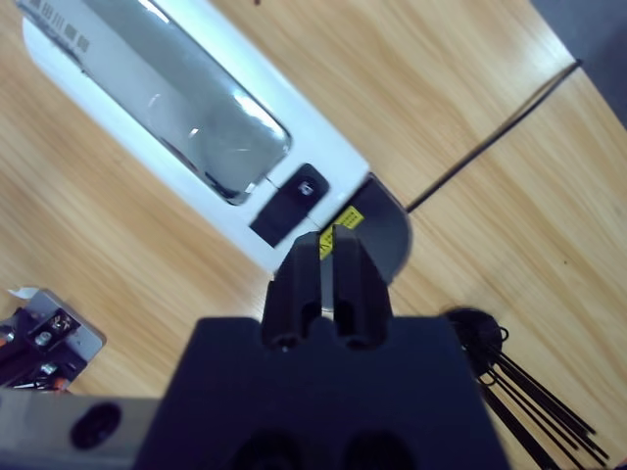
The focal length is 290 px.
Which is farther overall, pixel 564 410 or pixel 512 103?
pixel 564 410

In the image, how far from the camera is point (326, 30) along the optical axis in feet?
1.11

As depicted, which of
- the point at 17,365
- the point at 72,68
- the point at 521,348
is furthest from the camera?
the point at 521,348

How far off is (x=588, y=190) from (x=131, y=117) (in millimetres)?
509

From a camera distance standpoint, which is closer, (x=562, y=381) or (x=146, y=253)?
(x=146, y=253)

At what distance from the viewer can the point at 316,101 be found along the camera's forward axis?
0.35m

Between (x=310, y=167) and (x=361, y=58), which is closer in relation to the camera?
(x=310, y=167)

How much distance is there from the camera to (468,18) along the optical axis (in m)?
0.34

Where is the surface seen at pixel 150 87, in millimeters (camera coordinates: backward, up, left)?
(-148, 83, 88)

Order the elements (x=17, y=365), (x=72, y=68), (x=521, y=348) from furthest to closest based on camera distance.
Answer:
(x=521, y=348)
(x=17, y=365)
(x=72, y=68)

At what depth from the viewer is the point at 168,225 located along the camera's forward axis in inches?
14.65

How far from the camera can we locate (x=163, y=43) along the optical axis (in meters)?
0.14

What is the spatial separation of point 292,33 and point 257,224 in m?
0.30

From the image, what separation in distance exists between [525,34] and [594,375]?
0.49 m

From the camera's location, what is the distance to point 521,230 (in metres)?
0.39

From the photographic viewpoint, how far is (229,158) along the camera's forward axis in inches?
6.05

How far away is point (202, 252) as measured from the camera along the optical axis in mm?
380

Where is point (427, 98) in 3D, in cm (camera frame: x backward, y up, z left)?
(-35.5, 18.4, -13.0)

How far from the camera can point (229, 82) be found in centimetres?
15.0

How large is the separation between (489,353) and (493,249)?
0.485 ft

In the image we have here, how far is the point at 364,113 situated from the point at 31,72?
407mm

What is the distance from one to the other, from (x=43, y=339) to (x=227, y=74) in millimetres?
413

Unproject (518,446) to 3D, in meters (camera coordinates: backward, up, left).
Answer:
(-0.452, -0.313, -0.313)
